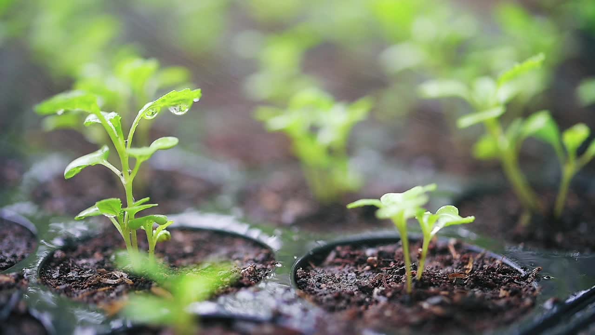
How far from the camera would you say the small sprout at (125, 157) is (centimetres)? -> About 13.6 centimetres.
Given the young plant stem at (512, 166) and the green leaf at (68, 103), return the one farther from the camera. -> The young plant stem.
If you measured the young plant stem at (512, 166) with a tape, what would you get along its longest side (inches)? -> About 1.1 inches.
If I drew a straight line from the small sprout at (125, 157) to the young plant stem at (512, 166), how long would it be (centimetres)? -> About 10.1 centimetres.
